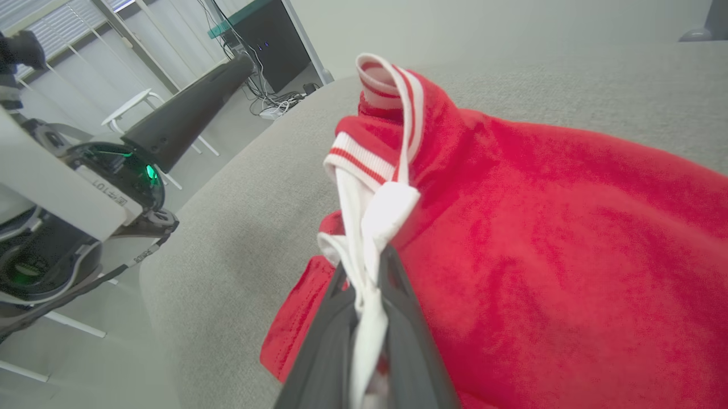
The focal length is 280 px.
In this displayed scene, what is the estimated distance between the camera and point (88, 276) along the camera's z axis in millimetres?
148

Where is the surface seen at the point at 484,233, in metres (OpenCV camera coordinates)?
(0.065, 0.004, 0.147)

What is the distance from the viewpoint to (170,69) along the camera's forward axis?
7.489ft

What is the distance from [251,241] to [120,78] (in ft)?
9.242

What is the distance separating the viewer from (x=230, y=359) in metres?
0.207

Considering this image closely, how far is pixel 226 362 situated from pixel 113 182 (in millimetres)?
146

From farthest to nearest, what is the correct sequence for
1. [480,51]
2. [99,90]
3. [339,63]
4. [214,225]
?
[99,90] > [339,63] > [480,51] > [214,225]

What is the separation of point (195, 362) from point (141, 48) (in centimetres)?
288.7

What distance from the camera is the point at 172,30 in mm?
2205

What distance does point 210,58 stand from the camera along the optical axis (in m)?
2.401

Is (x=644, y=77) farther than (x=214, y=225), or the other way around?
(x=214, y=225)

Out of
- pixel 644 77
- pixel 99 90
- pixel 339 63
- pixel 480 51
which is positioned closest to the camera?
pixel 644 77

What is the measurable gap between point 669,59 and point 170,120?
1.124 ft

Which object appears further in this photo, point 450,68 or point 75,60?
point 75,60

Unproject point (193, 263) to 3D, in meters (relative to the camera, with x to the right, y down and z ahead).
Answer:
(-0.188, 0.042, 0.311)

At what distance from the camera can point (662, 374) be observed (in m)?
0.092

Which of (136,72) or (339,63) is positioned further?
(136,72)

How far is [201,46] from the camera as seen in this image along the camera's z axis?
92.22 inches

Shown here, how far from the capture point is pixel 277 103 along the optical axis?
1753 mm

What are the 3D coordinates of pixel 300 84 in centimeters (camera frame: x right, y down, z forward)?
(-38.8, -90.2, 177.8)

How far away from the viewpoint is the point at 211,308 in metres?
0.250

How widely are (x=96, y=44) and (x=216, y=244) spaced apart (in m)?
2.803

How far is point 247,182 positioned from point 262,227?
120mm
